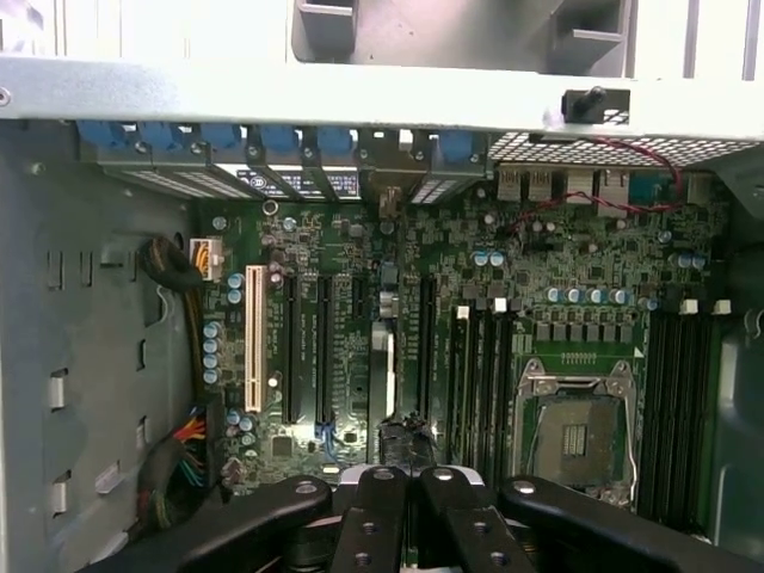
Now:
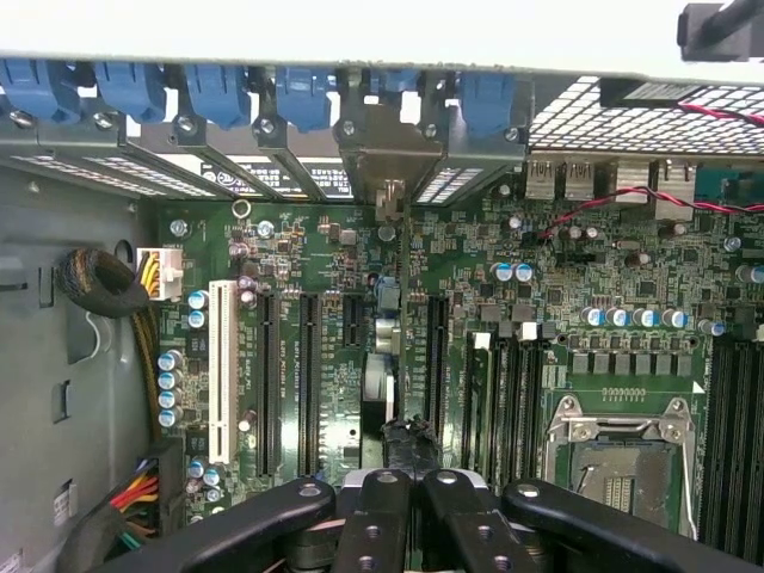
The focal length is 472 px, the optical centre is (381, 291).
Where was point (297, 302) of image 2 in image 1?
[315, 283]
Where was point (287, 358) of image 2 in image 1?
[306, 328]
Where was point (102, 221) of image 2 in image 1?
[165, 217]
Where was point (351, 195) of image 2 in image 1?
[358, 196]
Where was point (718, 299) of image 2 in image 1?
[653, 280]
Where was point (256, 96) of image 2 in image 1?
[300, 132]
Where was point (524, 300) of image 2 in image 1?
[497, 281]
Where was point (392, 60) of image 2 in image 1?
[394, 123]
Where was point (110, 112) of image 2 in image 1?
[201, 143]
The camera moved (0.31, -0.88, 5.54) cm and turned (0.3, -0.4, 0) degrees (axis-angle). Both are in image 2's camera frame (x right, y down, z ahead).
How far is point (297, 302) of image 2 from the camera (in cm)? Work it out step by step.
Match in image 1: (315, 283)
Lens distortion: small
Corrected for the turn = (315, 283) rotated by (-0.3, 0.4, 0) degrees = (318, 285)
Parallax in x = 318 - 297 = 21 px
Pixels from centre = 318 - 381 = -63 px
Depth = (focal length * move right - pixels from centre * move ahead) / parallax = (472 * 0.31 - (-63) * 5.54) / 21 = (146.32 - (-349.02)) / 21 = 495.34 / 21 = 23.6 cm
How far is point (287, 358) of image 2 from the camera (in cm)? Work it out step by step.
Match in image 1: (306, 328)
Lens distortion: small
Corrected for the turn = (306, 328) rotated by (-0.3, 0.4, 0) degrees = (309, 330)
Parallax in y = 330 - 358 = -28 px
Pixels from centre = 330 - 291 = 39 px
Depth = (focal length * move down - pixels from centre * move ahead) / parallax = (472 * (-0.88) - 39 * 5.54) / (-28) = (-415.36 - 216.06) / (-28) = -631.42 / (-28) = 22.6 cm
